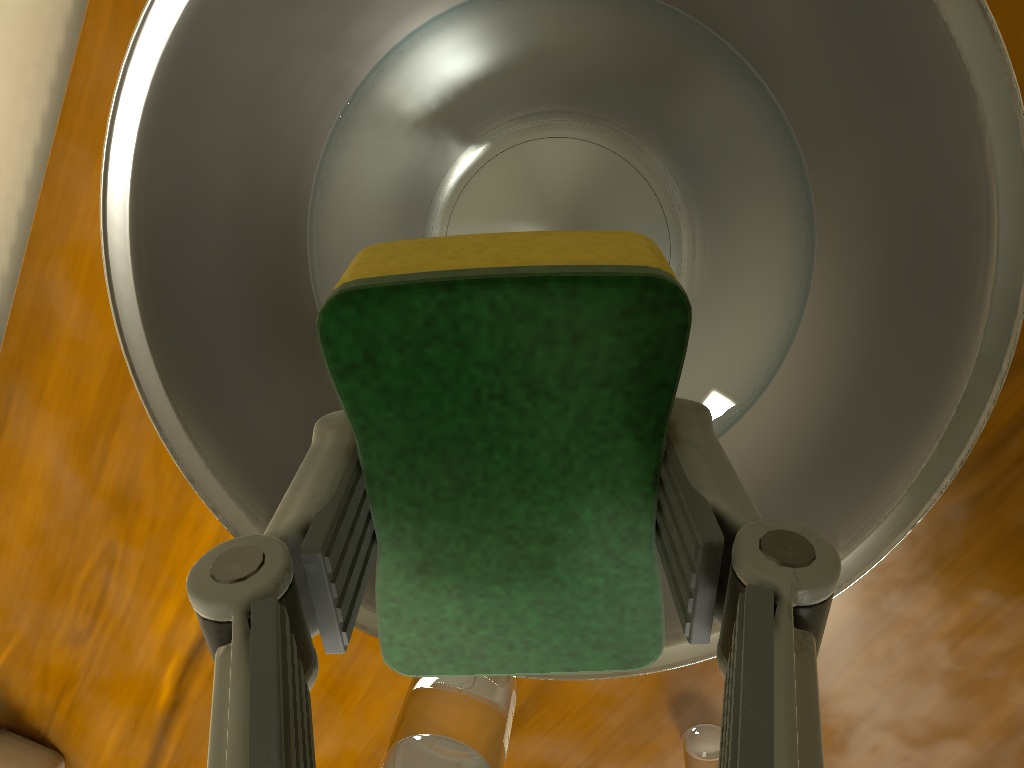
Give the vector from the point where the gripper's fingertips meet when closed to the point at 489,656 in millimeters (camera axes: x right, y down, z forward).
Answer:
(-5, 41, 13)

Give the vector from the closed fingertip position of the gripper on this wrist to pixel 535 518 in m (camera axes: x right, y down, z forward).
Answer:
(0.004, 0.006, -0.006)

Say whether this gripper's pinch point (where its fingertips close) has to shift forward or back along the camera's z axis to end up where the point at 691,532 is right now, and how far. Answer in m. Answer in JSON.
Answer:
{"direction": "back", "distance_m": 0.030}

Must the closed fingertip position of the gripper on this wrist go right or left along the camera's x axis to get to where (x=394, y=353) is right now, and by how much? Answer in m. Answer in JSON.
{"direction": "left", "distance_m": 0.020}

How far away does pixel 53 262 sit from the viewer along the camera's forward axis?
34.5cm

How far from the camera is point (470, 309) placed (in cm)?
10.9

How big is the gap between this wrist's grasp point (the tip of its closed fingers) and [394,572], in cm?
3.1

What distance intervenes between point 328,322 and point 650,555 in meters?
0.08

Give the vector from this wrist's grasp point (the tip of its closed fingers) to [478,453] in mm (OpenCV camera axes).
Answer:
(-7, -8, -13)

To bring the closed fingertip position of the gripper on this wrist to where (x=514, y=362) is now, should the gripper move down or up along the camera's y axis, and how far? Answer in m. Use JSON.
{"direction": "up", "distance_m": 0.024}

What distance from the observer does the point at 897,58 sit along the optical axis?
0.17 meters

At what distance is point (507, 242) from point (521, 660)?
0.09m

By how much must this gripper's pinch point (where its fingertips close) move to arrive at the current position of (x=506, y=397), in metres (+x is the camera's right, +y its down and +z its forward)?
(-0.001, -0.018, -0.018)

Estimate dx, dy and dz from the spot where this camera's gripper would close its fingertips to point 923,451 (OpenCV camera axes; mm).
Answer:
(119, -1, 55)

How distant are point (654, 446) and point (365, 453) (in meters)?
0.05

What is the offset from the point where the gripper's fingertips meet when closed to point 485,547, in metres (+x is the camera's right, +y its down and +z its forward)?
(-0.006, 0.013, -0.002)

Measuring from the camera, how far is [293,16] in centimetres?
20.7

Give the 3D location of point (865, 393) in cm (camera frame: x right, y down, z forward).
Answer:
(11.9, 0.3, 22.0)

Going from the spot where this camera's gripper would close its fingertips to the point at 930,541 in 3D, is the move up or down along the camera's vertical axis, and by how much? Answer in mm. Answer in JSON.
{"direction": "down", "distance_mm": 57}

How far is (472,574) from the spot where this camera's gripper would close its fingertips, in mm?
21
